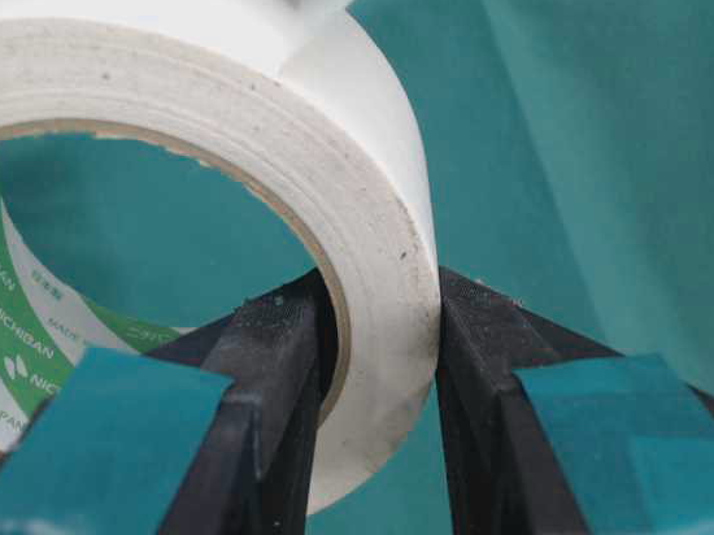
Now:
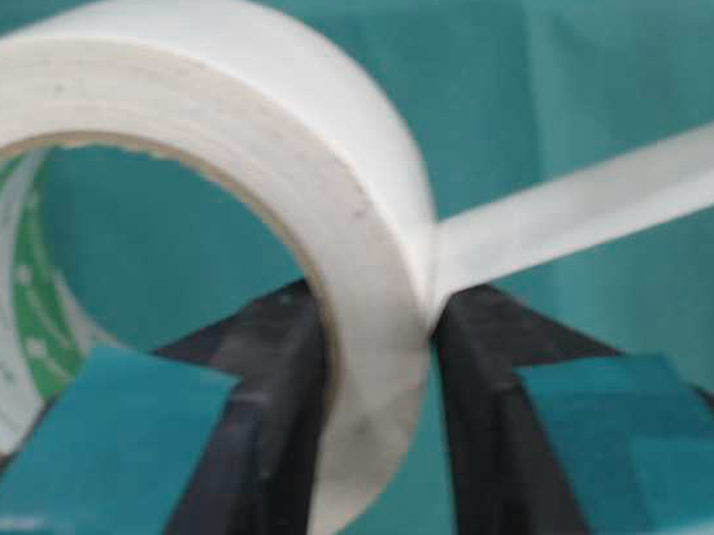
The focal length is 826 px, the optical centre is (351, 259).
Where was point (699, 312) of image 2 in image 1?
[692, 260]
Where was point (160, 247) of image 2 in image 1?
[155, 319]
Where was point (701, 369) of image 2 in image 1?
[709, 316]
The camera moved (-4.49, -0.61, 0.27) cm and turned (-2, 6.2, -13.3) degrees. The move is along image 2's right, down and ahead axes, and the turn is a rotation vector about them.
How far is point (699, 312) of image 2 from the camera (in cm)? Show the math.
In image 1: (692, 260)
Lens distortion: small
With the camera's turn undone = (692, 260) rotated by (2, -6.2, 13.3) degrees = (586, 297)
Shift in x = 586 - 699 = -113 px
Pixels from centre = 586 - 351 = 235 px
Depth = (focal length · move right - pixels from centre · move ahead) / shift = (826 · (-4.49) - 235 · 0.27) / (-113) = (-3708.74 - 63.45) / (-113) = -3772.19 / (-113) = 33.4 cm
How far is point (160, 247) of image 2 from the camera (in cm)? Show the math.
In image 1: (155, 319)
Lens distortion: small
With the camera's turn undone = (155, 319) rotated by (2, -6.2, 13.3) degrees = (53, 233)
Shift in x = 53 - 160 = -107 px
Pixels from centre = 53 - 351 = -298 px
Depth = (focal length · move right - pixels from centre · move ahead) / shift = (826 · (-4.49) - (-298) · 0.27) / (-107) = (-3708.74 - (-80.46)) / (-107) = -3628.28 / (-107) = 33.9 cm
